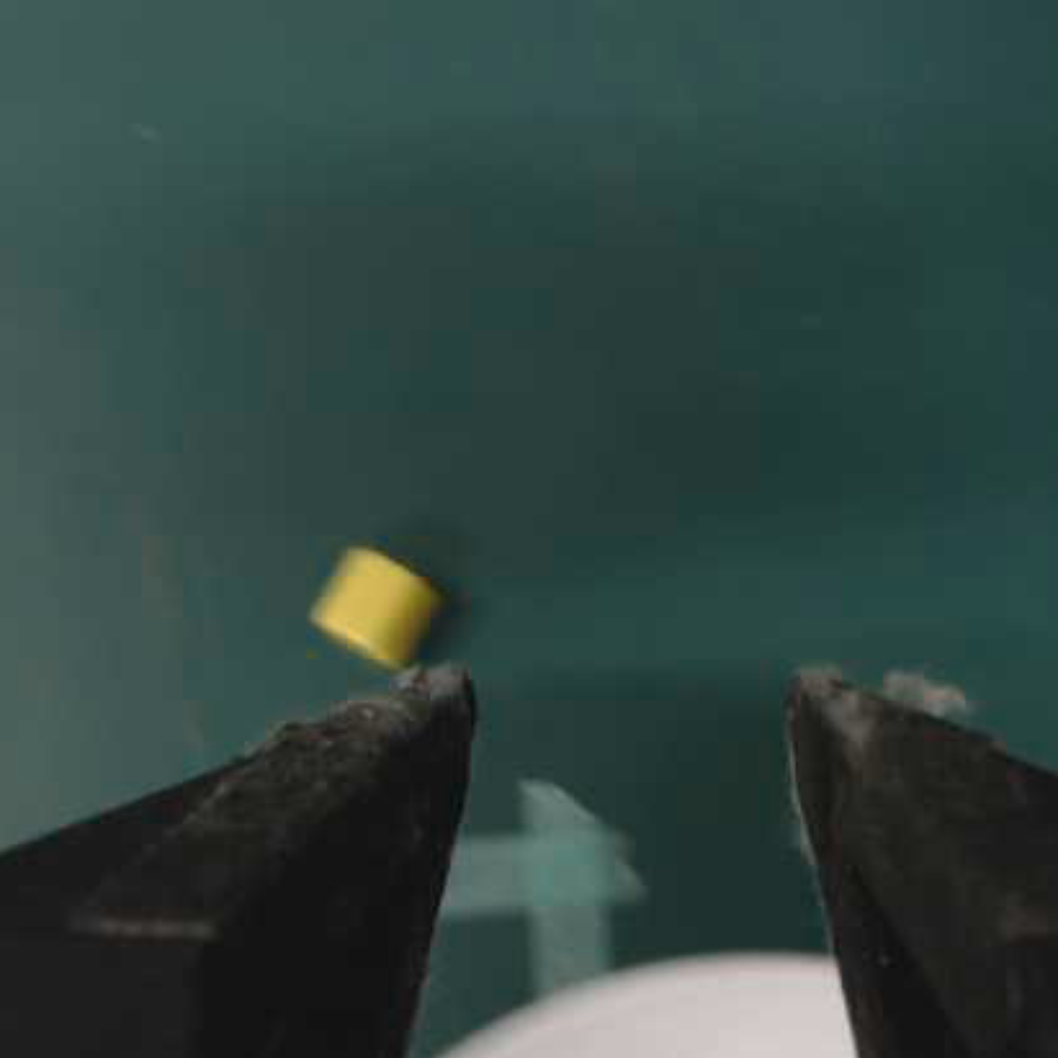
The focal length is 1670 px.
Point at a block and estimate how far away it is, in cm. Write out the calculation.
Location: (377, 606)
Edges: (356, 652), (405, 564)
Apparent size = √((405 - 356)² + (652 - 564)²) = 101 px
True size ≈ 1.6 cm
Distance from the camera = focal length · true size / apparent size = 1670 · 1.6 / 101 = 26.5 cm
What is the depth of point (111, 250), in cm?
28.9
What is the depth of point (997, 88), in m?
0.311
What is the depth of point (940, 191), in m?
0.307
